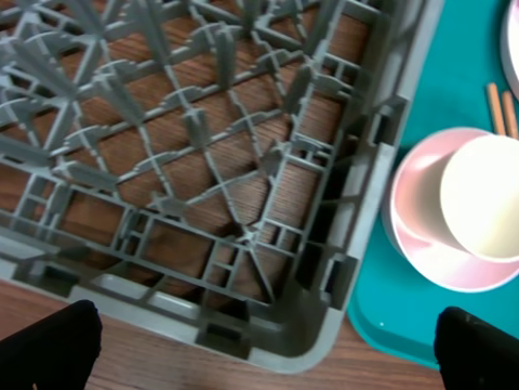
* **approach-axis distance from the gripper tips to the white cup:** 4.8 in
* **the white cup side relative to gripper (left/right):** Right
